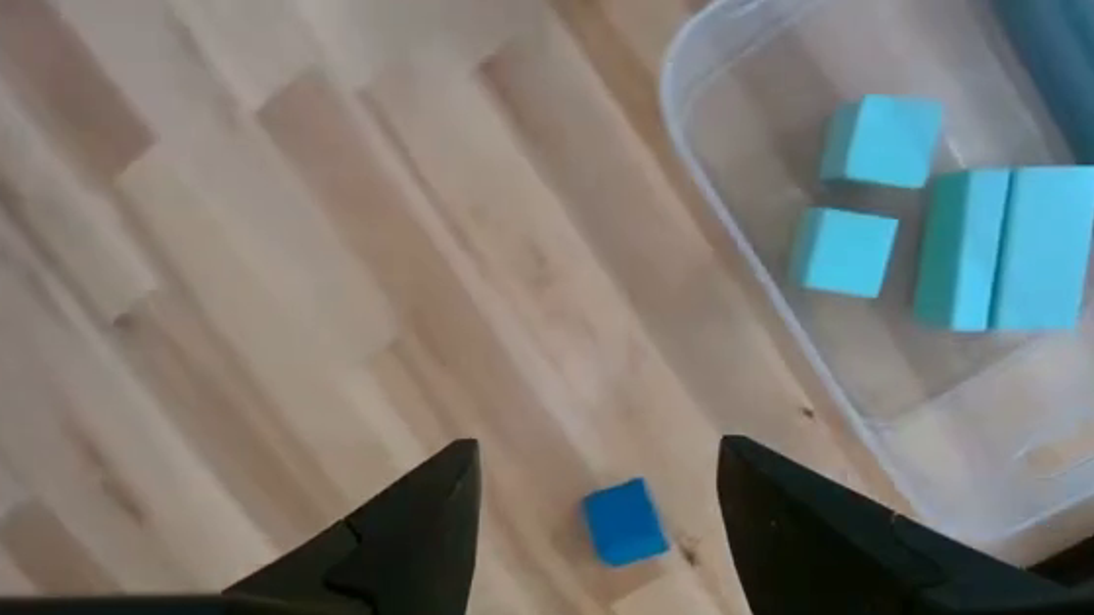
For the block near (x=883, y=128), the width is 40 millimetres.
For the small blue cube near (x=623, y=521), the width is 32 millimetres.
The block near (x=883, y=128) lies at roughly 231 millimetres from the camera.
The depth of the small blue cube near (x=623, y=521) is 296 millimetres.
